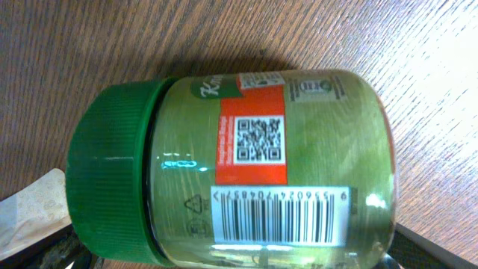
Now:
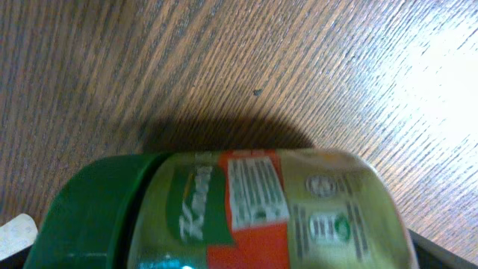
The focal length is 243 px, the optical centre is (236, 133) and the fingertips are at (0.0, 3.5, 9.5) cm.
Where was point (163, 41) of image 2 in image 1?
[181, 6]
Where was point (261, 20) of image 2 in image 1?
out of view
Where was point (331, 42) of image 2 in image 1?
[328, 4]
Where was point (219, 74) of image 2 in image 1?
[230, 35]
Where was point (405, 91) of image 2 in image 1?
[393, 49]
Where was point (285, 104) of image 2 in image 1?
[287, 62]
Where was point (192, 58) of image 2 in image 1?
[206, 21]
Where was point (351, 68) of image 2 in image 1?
[345, 27]
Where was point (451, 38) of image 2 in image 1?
out of view
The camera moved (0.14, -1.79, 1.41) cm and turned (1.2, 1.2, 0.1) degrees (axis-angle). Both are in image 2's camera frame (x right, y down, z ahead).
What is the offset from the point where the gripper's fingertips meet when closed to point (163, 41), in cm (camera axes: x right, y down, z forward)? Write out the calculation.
In image 1: (181, 6)
Lens distortion: small
With the camera's turn undone = (181, 6) rotated by (-1.2, -1.2, -0.1) degrees = (176, 12)
Disparity in y = 12 - 41 = -29 px
Pixels from centre = 12 - 133 = -121 px
Depth = (focal length × move down - pixels from centre × move ahead) / disparity = (243 × (-1.79) - (-121) × 1.41) / (-29) = (-434.97 - (-170.61)) / (-29) = -264.36 / (-29) = 9.1 cm
Right of the camera = (x - centre x) × depth / focal length = (163 - 236) × 9.1 / 243 = -2.7 cm
Down from the camera = (y - centre y) × depth / focal length = (41 - 133) × 9.1 / 243 = -3.4 cm
Offset = (right, down, depth) - fingertips = (-2.7, -3.4, 9.1) - (0.0, 3.5, 9.5) = (-2.7, -6.9, -0.4) cm
Between the fingers? no
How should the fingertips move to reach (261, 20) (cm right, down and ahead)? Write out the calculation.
In image 1: out of view, so can't triangulate
Estimated depth ≈ 8.3 cm
Right of the camera = (x - centre x) × depth / focal length = (261 - 236) × 8.3 / 243 = 0.9 cm
Down from the camera = (y - centre y) × depth / focal length = (20 - 133) × 8.3 / 243 = -3.9 cm
Offset = (right, down, depth) - fingertips = (0.9, -3.9, 8.3) - (0.0, 3.5, 9.5) = (0.9, -7.4, -1.2) cm
Between the fingers? no
